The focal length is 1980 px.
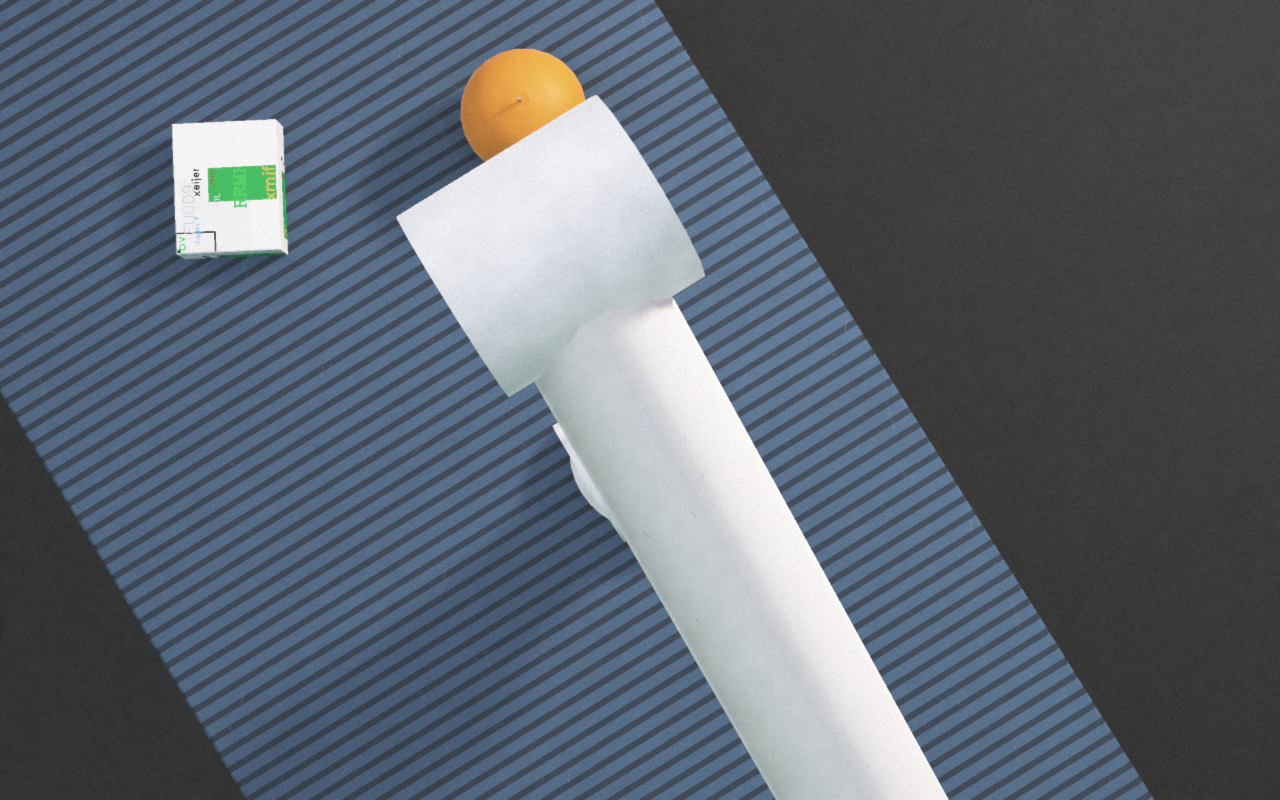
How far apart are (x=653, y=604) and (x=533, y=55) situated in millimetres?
370

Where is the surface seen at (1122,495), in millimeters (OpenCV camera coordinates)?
(483, 96, 1980)

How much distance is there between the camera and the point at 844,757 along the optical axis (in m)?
0.781

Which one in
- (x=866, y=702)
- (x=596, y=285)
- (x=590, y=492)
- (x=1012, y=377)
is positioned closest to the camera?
(x=596, y=285)

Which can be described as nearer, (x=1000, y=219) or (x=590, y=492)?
(x=590, y=492)

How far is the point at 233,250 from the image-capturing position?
1304 mm

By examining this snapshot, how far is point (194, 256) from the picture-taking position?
1.319m

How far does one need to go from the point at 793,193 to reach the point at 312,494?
0.814 m

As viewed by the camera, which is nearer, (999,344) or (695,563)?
(695,563)

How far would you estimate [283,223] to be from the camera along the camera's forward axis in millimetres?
1320

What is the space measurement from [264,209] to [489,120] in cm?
16.5

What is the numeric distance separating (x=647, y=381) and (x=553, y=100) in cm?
56.4

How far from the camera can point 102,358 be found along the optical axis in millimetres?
1329

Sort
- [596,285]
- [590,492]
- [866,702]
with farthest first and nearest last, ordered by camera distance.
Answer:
[590,492]
[866,702]
[596,285]

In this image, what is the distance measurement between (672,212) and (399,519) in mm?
651

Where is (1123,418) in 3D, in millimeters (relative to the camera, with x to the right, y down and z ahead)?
(485, 19, 1984)

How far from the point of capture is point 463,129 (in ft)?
4.241

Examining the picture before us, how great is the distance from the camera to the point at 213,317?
4.364ft

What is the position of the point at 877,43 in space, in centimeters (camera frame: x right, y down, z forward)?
(24.0, -36.1, 200.2)

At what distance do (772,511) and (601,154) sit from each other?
15.6 cm

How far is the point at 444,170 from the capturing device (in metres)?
1.335

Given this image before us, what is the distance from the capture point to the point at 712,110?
1.337 meters

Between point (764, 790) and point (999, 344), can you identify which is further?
point (999, 344)
